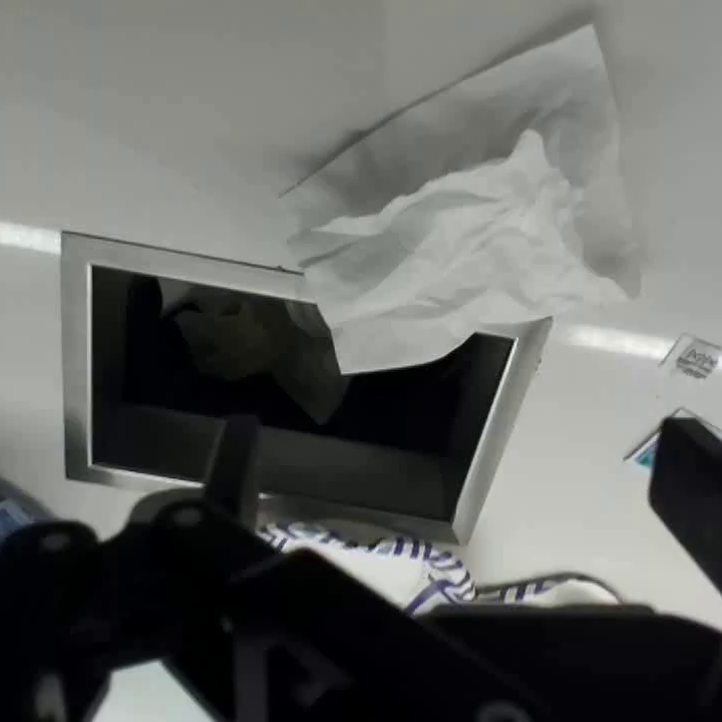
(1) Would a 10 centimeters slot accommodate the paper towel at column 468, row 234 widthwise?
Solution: No
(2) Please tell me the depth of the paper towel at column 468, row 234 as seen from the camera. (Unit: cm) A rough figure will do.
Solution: About 40 centimeters
